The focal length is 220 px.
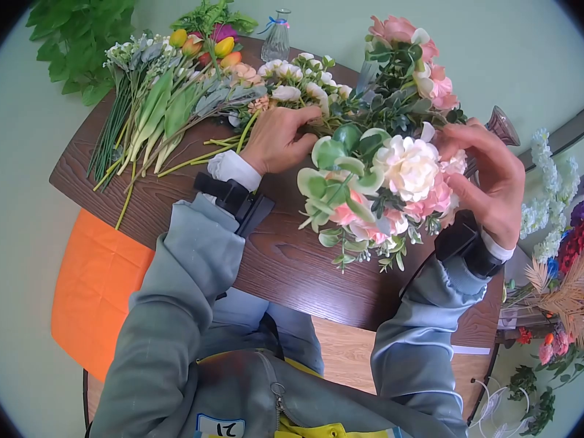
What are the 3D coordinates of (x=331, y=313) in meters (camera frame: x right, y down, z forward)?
(0.059, 0.141, 0.313)

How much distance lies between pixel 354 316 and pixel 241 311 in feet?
0.789

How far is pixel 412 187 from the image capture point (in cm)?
11.9

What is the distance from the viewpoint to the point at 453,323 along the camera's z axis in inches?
8.88

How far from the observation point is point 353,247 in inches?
7.55

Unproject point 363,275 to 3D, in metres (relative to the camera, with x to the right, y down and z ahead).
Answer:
(0.114, 0.090, 0.338)

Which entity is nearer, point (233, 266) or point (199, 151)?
point (233, 266)

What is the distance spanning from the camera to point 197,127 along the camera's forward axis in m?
0.343

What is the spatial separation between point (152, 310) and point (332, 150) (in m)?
0.235

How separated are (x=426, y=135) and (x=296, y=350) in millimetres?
457

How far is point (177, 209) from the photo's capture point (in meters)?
0.241

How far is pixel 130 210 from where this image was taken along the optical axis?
29.2 cm

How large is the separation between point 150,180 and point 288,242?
0.815ft

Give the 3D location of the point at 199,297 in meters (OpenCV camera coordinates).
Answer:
(-0.110, 0.092, 0.237)

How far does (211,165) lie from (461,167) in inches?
10.92

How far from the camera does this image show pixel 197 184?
0.824 ft

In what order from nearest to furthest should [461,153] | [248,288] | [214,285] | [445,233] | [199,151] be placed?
[461,153] → [445,233] → [214,285] → [248,288] → [199,151]

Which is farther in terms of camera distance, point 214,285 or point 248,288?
point 248,288

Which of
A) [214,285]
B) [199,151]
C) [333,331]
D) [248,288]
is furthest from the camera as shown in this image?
[333,331]

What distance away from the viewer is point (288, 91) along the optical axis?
1.042 ft

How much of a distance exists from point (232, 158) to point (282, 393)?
0.936ft

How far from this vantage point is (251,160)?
0.836 feet
